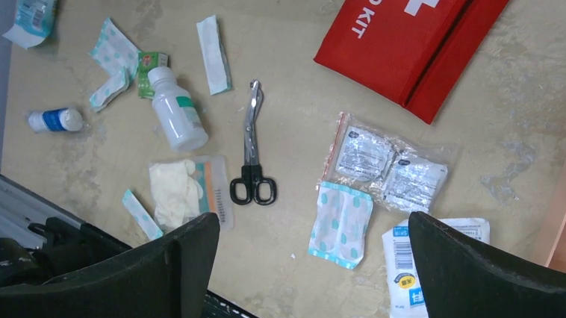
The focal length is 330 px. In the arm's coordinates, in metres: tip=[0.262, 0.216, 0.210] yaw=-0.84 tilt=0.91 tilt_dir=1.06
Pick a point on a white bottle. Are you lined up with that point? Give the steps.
White bottle: at (172, 104)
Going straight down, the gripper lands at: (386, 189)
Offset right in the image ≈ -0.238 m
Offset up in the image ≈ 0.095 m
Image right, in the arm's axes = (cos(yaw), sin(yaw)) = (cos(-0.84), sin(-0.84)) = (0.667, -0.745)
Image up, in the arm's axes = (-sin(yaw), cos(yaw)) = (0.745, 0.667)
Move = offset right * image right + offset up * image up = -0.238 * (0.667, -0.745) + 0.095 * (0.745, 0.667) = (-0.088, 0.241) m
Target = tip + move = (0.262, 0.216) + (-0.088, 0.241) = (0.174, 0.457) m
Distance to move = sqrt((-0.088)^2 + 0.241^2) = 0.257 m
Lined up (within 0.02 m)? 0.257 >= 0.02, so no
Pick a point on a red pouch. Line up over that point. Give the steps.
Red pouch: at (402, 44)
Going straight down, the gripper lands at: (386, 189)
Offset right in the image ≈ 0.016 m
Offset up in the image ≈ 0.136 m
Image right, in the arm's axes = (cos(yaw), sin(yaw)) = (cos(-0.84), sin(-0.84)) = (0.667, -0.745)
Image up, in the arm's axes = (-sin(yaw), cos(yaw)) = (0.745, 0.667)
Move = offset right * image right + offset up * image up = 0.016 * (0.667, -0.745) + 0.136 * (0.745, 0.667) = (0.112, 0.079) m
Target = tip + move = (0.262, 0.216) + (0.112, 0.079) = (0.374, 0.295) m
Distance to move = sqrt(0.112^2 + 0.079^2) = 0.137 m
Lined up before moving (within 0.02 m)? 0.137 >= 0.02, so no
